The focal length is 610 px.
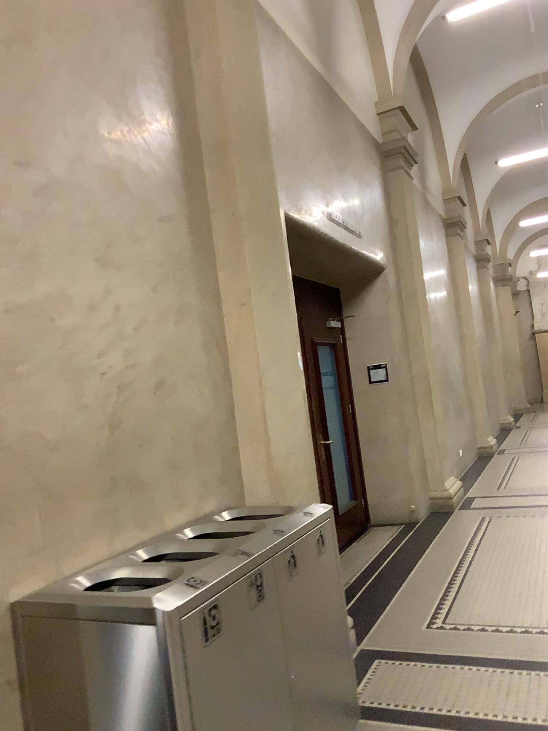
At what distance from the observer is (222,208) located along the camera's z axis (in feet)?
10.3

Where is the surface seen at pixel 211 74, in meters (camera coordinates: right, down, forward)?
(-0.34, -1.54, 3.24)

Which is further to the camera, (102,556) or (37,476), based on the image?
(102,556)

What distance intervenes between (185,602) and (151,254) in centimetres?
158

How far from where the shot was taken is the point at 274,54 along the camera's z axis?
14.6 feet

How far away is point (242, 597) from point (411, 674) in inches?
66.1

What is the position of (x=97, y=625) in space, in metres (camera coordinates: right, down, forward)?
(-0.48, 0.71, 1.64)

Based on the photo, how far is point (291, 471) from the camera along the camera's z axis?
319cm

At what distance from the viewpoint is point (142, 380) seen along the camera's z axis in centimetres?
251

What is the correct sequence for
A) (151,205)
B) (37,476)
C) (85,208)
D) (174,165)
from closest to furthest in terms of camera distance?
(37,476)
(85,208)
(151,205)
(174,165)

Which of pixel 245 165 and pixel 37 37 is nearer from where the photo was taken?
pixel 37 37

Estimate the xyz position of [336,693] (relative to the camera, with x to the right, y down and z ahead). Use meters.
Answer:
(0.24, 1.28, 2.36)

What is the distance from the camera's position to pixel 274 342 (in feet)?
10.9

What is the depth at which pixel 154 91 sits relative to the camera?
9.43 ft

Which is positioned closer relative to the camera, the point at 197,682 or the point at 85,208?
the point at 197,682

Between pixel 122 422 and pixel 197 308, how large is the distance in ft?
2.68

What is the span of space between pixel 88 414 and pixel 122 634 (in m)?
0.84

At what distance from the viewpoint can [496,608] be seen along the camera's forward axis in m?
3.77

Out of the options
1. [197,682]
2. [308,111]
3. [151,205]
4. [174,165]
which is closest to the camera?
[197,682]

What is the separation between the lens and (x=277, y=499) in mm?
3096

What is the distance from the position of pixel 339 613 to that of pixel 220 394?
1.17 m

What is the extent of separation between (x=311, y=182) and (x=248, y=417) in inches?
93.9

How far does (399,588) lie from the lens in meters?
4.34
